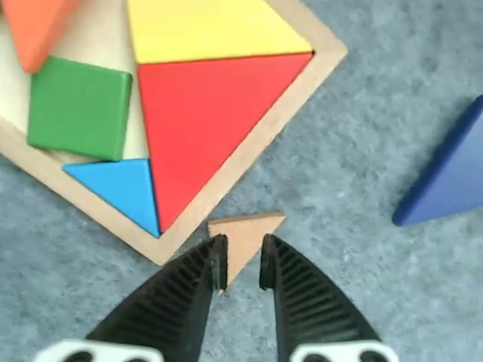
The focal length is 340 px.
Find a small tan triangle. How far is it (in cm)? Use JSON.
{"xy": [245, 227], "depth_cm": 14.9}
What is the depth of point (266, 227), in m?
0.150
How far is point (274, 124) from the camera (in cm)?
13.9
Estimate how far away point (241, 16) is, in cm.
12.9
